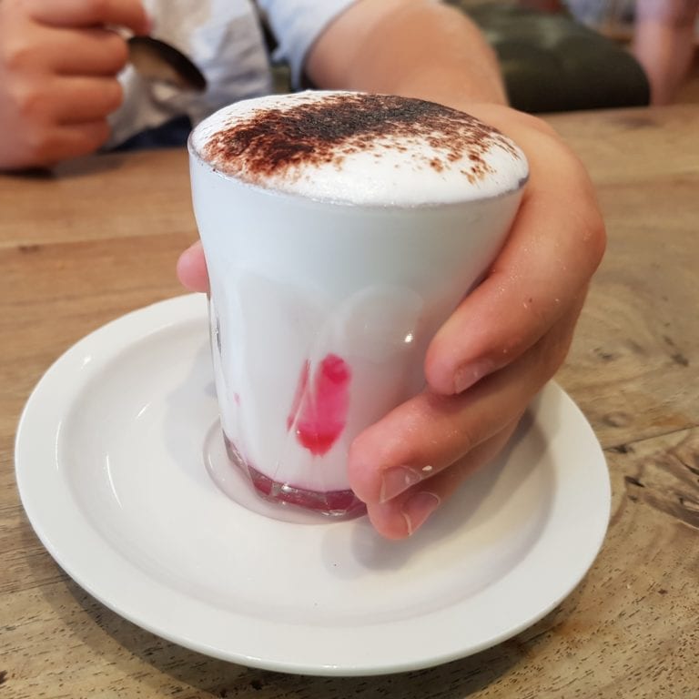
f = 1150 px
**Question:** The frothy milk top @ (361, 150) or the metal spoon @ (164, 64): which one is farther away from the camera?
**Answer:** metal spoon

**Question:** Guess how far the white ceramic saucer @ (272, 566) is from the lens. Use meters. Just the number.
**Answer:** 0.271

**Question:** How long is the frothy milk top @ (361, 150) physically? Use meters. Just the number.
**Answer:** 0.074

**Question:** what length is the white ceramic saucer @ (272, 566)
Use meters. Just the number.
**Answer:** 0.137

